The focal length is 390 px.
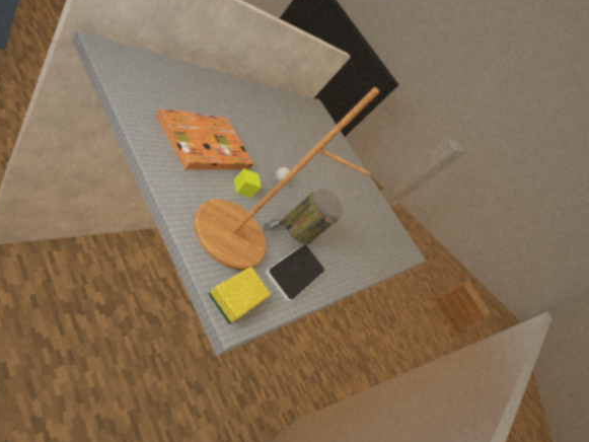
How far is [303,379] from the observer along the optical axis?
1843 millimetres

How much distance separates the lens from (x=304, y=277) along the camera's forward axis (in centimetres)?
81.0

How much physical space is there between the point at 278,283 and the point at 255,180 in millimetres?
229

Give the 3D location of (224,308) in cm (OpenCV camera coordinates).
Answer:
(-11.1, 14.0, 62.5)

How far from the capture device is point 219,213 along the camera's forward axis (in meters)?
0.745

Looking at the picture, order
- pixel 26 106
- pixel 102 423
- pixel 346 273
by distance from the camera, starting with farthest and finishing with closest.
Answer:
pixel 26 106
pixel 102 423
pixel 346 273

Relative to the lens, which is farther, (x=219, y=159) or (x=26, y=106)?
(x=26, y=106)

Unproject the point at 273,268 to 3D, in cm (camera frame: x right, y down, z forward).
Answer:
(-4.1, 9.2, 76.4)

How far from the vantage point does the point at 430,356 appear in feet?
8.787

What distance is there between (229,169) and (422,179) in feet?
4.719

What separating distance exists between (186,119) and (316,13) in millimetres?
1868

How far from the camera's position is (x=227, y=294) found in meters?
0.628

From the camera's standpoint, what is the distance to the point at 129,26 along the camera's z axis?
89.0cm

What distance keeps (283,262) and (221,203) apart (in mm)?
169

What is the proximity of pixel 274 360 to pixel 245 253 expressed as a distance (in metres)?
1.214

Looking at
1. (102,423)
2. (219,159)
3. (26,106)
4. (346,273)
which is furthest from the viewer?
(26,106)

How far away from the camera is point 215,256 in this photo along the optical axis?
68.1cm

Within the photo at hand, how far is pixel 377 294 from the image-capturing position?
2.691m

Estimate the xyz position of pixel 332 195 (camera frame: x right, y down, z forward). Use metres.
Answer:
(0.082, -0.056, 0.867)

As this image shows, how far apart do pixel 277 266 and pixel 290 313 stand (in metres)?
0.097

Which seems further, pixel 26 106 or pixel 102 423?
pixel 26 106

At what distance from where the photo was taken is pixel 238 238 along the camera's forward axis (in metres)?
0.739
